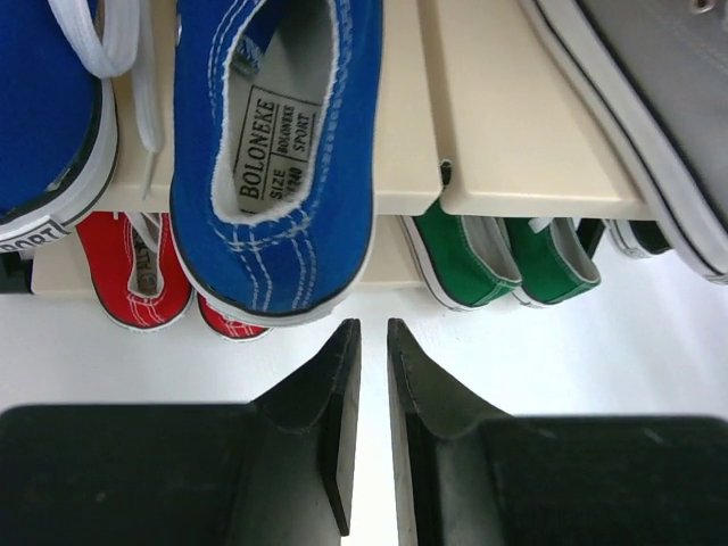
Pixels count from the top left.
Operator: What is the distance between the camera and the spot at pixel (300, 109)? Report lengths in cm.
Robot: 14.7 cm, roughly.
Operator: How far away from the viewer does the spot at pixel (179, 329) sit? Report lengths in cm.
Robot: 36.4 cm, roughly.
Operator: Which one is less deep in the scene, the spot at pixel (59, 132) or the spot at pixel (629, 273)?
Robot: The spot at pixel (59, 132) is closer.
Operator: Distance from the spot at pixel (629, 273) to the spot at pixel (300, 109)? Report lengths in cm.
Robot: Roughly 48.0 cm.
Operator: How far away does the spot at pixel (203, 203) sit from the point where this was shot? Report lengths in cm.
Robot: The depth is 10.9 cm.
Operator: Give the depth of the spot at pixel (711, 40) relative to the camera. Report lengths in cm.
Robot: The camera is 19.2 cm from the spot at pixel (711, 40).
